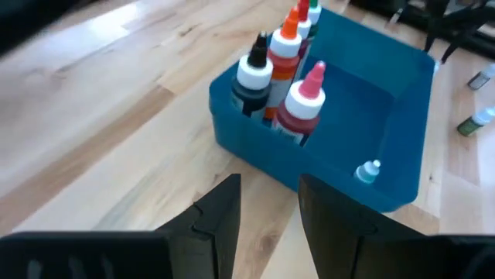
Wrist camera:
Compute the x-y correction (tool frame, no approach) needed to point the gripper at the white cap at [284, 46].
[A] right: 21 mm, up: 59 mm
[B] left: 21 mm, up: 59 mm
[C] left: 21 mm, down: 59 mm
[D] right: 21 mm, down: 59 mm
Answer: [A] right: 21 mm, up: 59 mm
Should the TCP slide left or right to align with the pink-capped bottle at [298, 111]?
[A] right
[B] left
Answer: [A] right
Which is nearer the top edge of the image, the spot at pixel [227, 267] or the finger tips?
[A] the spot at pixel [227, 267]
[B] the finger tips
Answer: [B] the finger tips
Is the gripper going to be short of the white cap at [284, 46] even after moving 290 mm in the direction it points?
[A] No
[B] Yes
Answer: [A] No
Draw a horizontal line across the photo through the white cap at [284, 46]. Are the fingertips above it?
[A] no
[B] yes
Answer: [A] no
